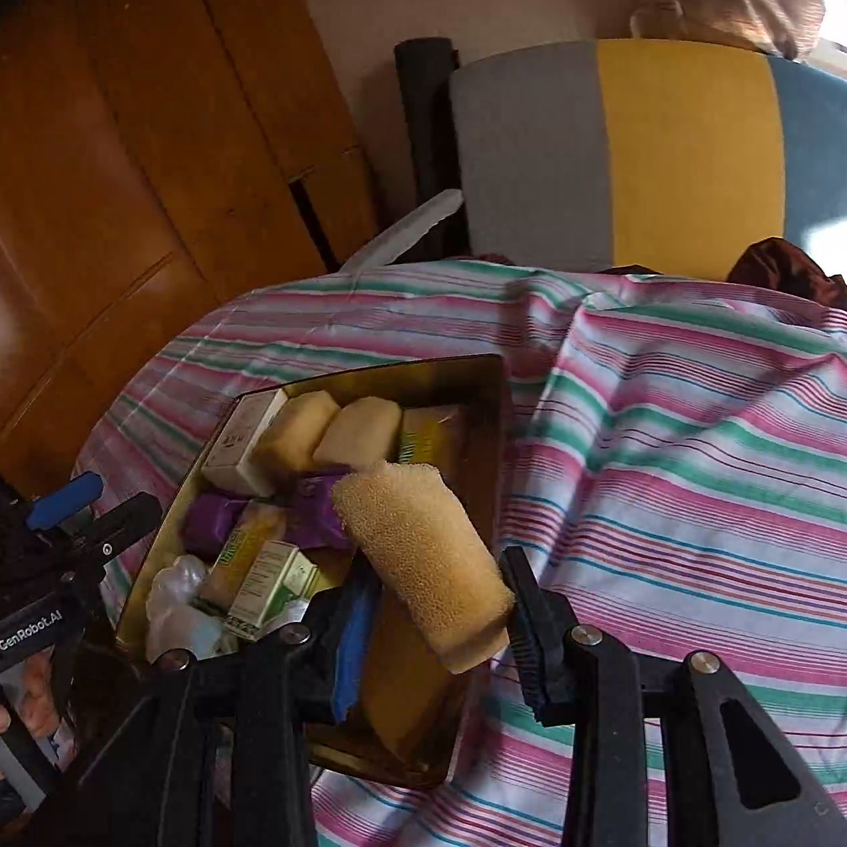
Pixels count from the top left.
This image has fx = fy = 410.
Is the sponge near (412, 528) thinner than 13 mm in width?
No.
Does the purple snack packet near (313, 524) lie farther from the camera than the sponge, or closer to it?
farther
